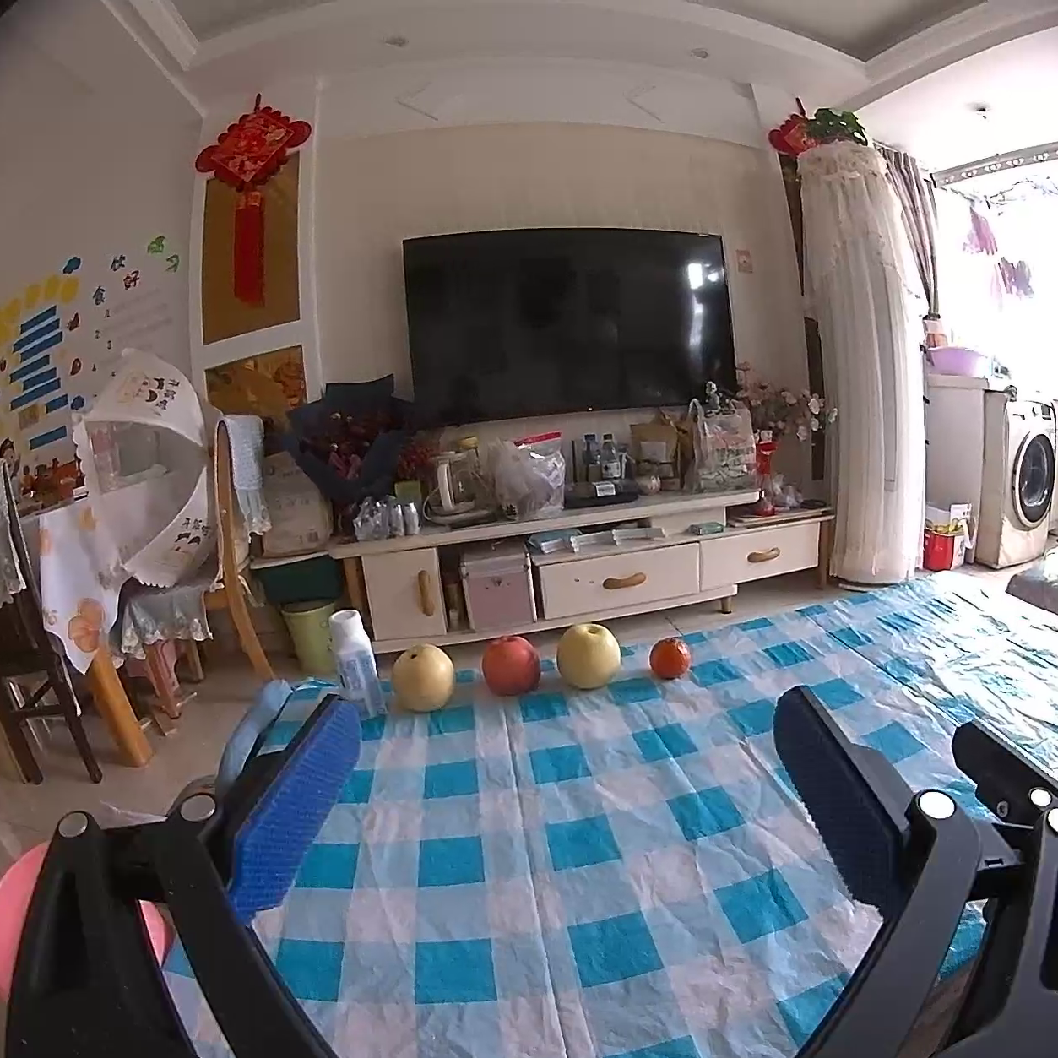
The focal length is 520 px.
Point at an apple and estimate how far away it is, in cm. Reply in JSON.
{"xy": [589, 649], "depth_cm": 61.7}
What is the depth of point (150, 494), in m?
1.191
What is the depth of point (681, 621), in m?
1.778
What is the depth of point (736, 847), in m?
0.356
